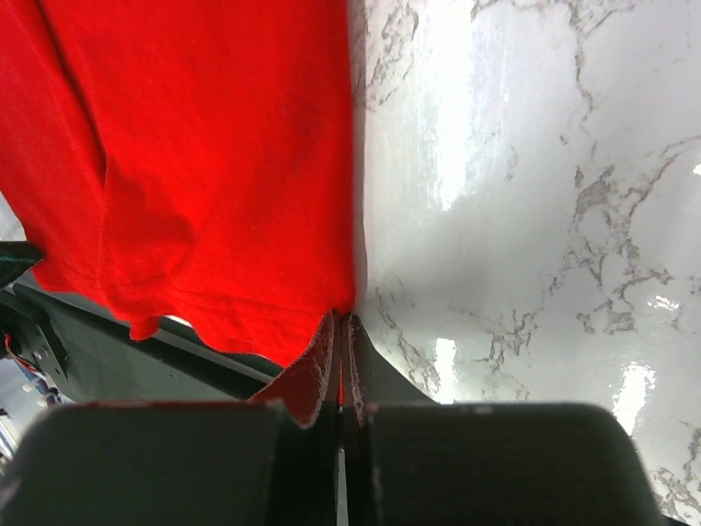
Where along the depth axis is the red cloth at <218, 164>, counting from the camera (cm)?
The camera is 15 cm from the red cloth at <218, 164>.
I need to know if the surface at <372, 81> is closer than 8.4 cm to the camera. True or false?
False.
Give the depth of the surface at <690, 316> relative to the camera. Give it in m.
The depth is 0.09 m.
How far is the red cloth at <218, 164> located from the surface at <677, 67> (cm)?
The distance is about 12 cm.
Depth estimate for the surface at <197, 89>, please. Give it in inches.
Close to 5 in.
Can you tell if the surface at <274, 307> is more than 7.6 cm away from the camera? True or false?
True.
